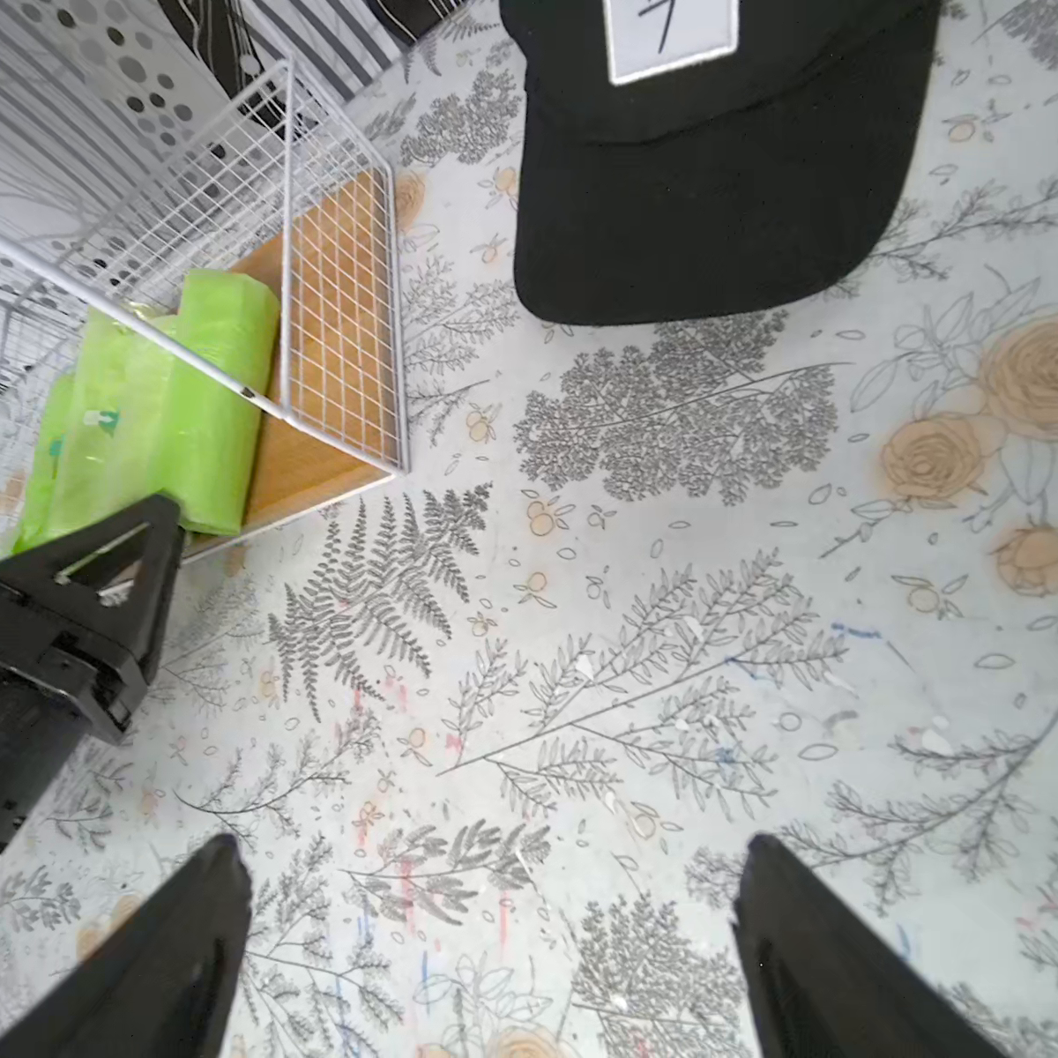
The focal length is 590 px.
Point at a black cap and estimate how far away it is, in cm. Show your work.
Position in the image: (708, 185)
Edges: (523, 162), (909, 162)
Span in the image = 909 - 523 = 386 px
Actual span: about 16.4 cm
Depth = focal length * actual span / span in the image = 590 * 16.4 / 386 = 25.1 cm
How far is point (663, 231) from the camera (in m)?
0.24
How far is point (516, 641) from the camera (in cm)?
26.0
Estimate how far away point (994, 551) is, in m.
0.18
